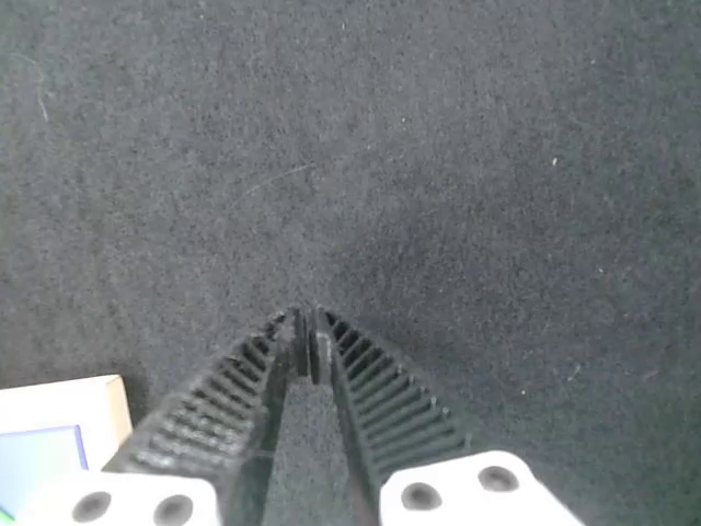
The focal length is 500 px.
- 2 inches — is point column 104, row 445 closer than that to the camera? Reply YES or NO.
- NO
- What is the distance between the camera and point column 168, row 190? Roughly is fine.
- Estimated at 6 inches.
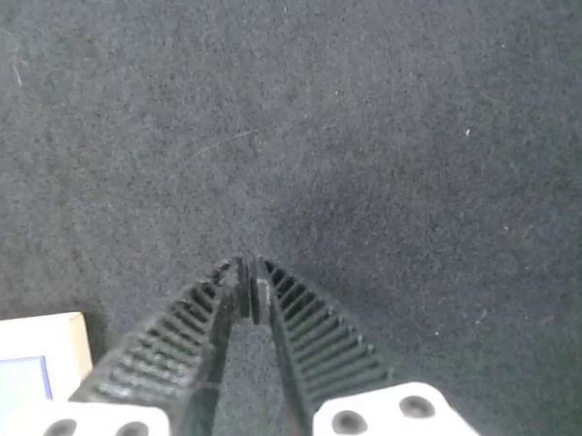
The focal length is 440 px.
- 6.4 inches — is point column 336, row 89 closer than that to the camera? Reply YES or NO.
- YES
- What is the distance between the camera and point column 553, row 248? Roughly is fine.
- Estimated at 5 inches.
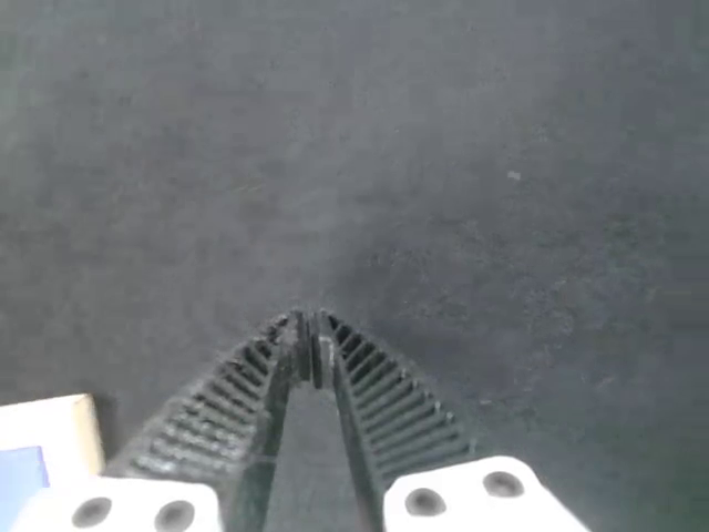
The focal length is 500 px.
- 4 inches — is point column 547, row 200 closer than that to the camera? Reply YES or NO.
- NO
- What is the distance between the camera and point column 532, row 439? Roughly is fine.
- Estimated at 5 inches.
